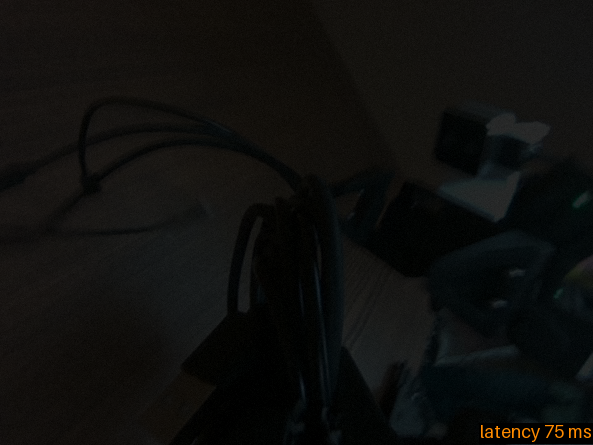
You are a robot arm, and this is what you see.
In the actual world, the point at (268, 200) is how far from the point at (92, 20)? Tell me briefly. My estimate is 10.2 inches.
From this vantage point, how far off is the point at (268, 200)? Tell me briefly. 19.8 inches, roughly.
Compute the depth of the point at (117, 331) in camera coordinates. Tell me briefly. The point at (117, 331) sits about 12.5 inches away.
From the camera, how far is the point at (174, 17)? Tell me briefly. It's about 19.2 inches away.
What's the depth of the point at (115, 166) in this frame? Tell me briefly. Looks like 14.2 inches.
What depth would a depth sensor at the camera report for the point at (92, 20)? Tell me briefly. I'd estimate 15.6 inches.
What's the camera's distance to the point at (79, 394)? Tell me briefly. Roughly 11.2 inches from the viewpoint.
